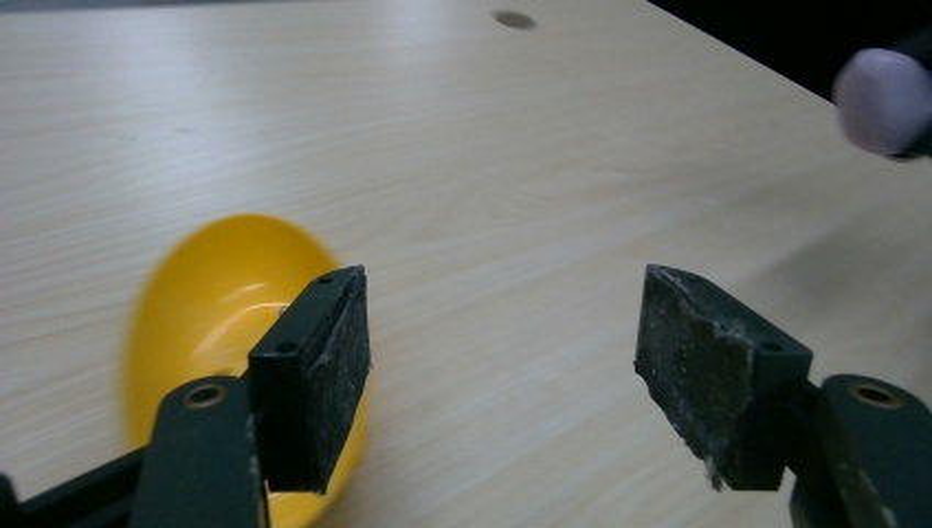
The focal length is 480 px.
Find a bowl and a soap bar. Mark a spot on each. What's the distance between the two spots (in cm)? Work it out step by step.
Bowl: pixel (214, 306), depth ~ 19.3 cm
Soap bar: pixel (886, 100), depth ~ 22.6 cm
Gap in the image plane ~ 31.8 cm
Depth gap = 22.6 - 19.3 = 3.3 cm
Total distance = sqrt(gap in the image plane**2 + depth gap**2) = sqrt(31.8**2 + 3.3**2) = 32.0 cm
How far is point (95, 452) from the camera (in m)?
0.18
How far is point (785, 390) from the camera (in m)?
0.07
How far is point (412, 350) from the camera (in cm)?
23.1
